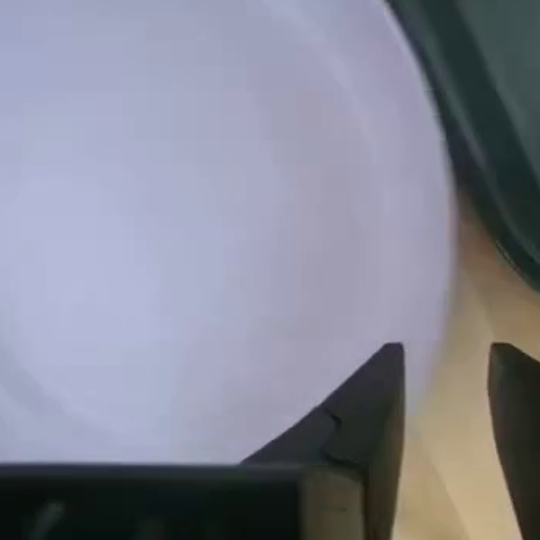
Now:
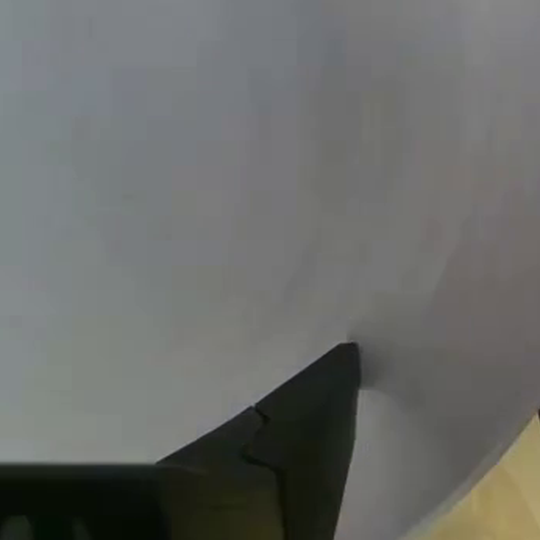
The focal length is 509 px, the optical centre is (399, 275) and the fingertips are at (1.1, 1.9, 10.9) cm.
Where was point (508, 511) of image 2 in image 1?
[438, 501]
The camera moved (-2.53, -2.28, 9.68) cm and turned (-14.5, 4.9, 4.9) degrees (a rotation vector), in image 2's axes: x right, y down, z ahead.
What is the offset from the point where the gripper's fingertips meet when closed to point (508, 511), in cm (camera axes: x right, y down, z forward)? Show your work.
Same point in image 1: (438, 501)
Lens distortion: small
With the camera's turn undone = (438, 501) rotated by (14.5, -4.9, -4.9) degrees = (405, 357)
Shift in y = 357 - 511 = -154 px
Pixels from centre = 357 - 275 = 82 px
Depth = (focal length × move down - pixels from centre × move ahead) / shift = (509 × (-2.28) - 82 × 9.68) / (-154) = (-1160.52 - 793.76) / (-154) = -1954.28 / (-154) = 12.7 cm
Right of the camera = (x - centre x) × depth / focal length = (508 - 399) × 12.7 / 509 = 2.7 cm
Down from the camera = (y - centre y) × depth / focal length = (511 - 275) × 12.7 / 509 = 5.9 cm
From the fingertips = (right, down, depth) - fingertips = (2.7, 5.9, 12.7) - (1.1, 1.9, 10.9) = (1.6, 4.0, 1.8) cm
Would the fingertips close on that exact spot? no
